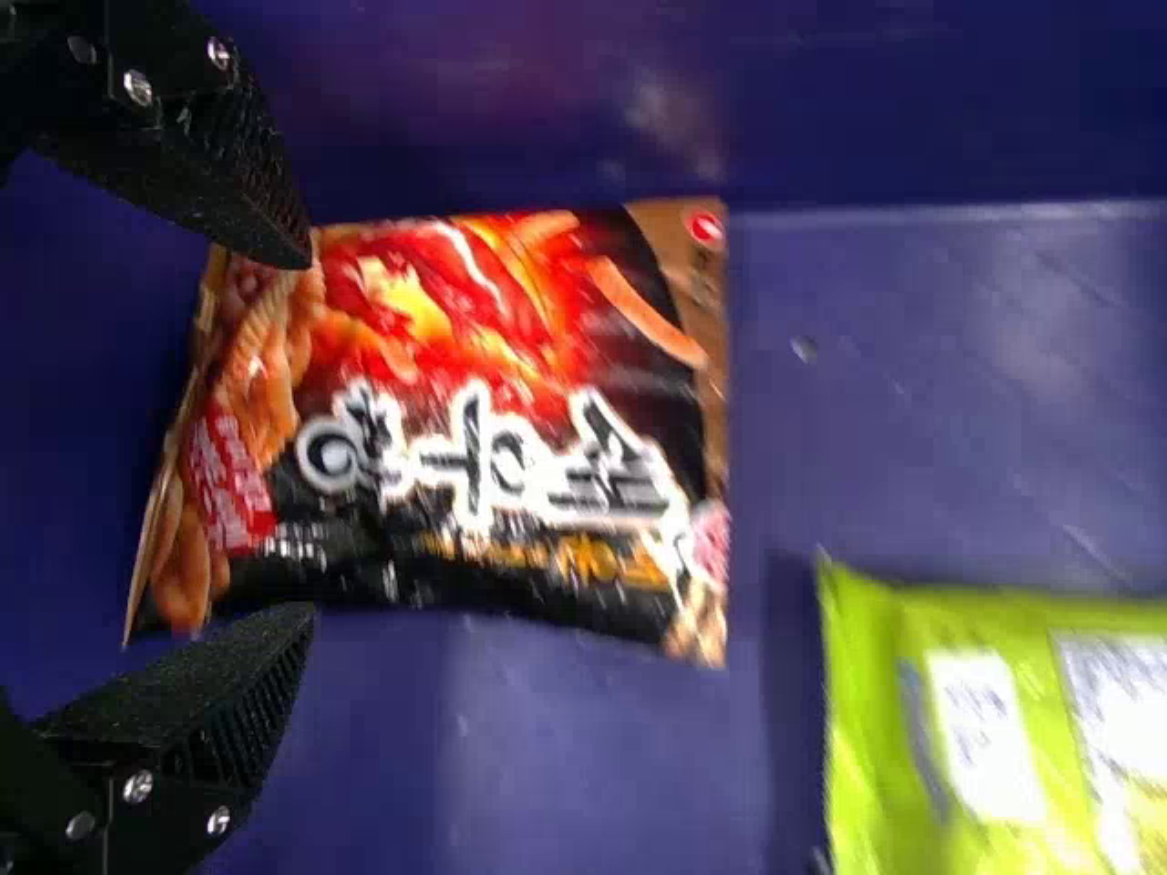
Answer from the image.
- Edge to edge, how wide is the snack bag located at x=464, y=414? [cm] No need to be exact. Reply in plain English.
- For the snack bag located at x=464, y=414, the width is 19cm.
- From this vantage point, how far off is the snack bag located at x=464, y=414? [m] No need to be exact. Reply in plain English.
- Relative to the camera, the snack bag located at x=464, y=414 sits at a depth of 0.24m.
